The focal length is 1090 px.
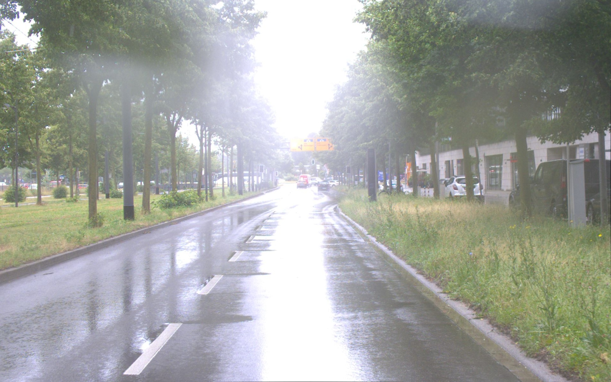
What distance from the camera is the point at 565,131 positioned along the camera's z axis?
23.1 m

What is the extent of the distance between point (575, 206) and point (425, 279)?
11.6m

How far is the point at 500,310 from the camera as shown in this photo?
1117 cm

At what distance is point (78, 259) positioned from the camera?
20.1 metres

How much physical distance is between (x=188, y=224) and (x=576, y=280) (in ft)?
84.8

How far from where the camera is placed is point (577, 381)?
25.2 feet

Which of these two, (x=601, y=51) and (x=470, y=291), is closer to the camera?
(x=470, y=291)

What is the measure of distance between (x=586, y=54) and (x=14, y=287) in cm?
998

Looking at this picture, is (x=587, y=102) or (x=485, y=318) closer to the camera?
(x=485, y=318)

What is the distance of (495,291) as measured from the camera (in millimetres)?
12371

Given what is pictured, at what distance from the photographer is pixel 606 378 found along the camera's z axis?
7.35 metres

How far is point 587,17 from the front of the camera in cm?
1857

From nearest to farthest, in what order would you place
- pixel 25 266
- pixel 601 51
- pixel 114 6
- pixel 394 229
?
pixel 25 266
pixel 601 51
pixel 114 6
pixel 394 229

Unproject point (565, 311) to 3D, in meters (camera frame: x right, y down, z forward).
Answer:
(2.23, 1.06, 9.30)

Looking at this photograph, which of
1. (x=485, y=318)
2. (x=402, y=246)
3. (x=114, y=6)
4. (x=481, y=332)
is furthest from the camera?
(x=402, y=246)

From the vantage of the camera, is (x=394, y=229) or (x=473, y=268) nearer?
(x=473, y=268)

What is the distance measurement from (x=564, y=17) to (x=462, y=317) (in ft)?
23.0

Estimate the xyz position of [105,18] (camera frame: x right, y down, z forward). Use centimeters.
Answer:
(-375, -317, 2064)

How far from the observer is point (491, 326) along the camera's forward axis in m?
11.0

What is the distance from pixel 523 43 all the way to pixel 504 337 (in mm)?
11714

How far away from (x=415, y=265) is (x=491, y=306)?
24.9 feet

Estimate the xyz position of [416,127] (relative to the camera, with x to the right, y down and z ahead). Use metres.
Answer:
(5.23, -2.73, 50.57)

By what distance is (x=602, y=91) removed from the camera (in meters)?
23.1
